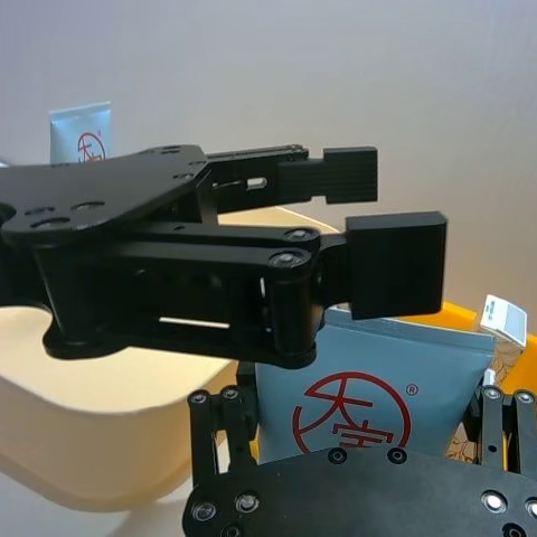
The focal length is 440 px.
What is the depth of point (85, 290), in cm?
8.8
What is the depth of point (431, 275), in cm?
8.4
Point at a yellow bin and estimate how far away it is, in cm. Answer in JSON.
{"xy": [534, 374], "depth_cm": 36.7}
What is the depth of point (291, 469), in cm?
10.2
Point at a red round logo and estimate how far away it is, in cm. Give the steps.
Pixel: (347, 418)
Endpoints: (293, 414), (406, 407)
Size in pixels = sqrt((406 - 293)**2 + (414 - 407)**2) = 113 px
True size ~ 3.4 cm
Distance = focal length * true size / size in pixels = 440 * 3.4 / 113 = 13.2 cm
